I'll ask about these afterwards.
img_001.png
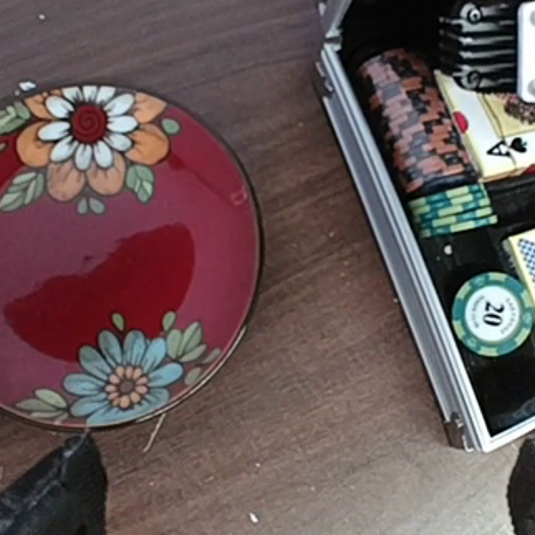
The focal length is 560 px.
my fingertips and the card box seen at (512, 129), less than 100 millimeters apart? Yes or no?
No
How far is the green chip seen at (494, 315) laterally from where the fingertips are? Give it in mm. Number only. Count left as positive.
-87
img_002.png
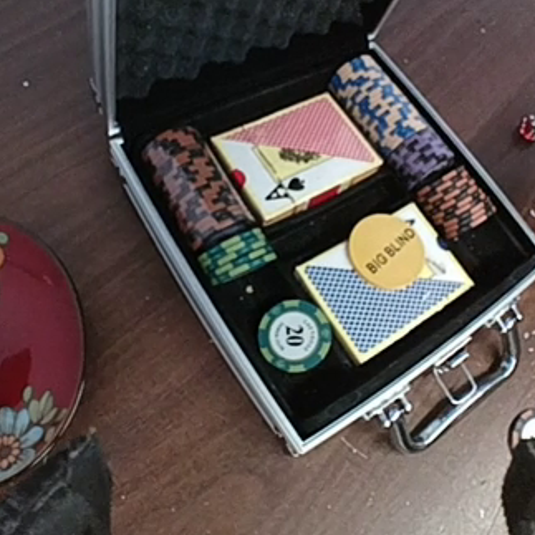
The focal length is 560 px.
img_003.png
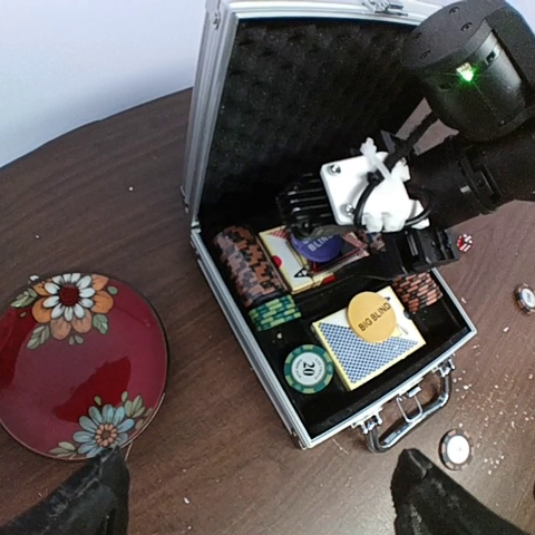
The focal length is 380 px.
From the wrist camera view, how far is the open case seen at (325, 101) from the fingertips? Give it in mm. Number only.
257
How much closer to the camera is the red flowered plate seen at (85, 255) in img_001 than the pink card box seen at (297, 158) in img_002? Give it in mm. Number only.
110
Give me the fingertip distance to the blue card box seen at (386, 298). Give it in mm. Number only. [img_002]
218
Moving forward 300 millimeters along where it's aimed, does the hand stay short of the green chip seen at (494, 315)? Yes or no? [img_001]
No
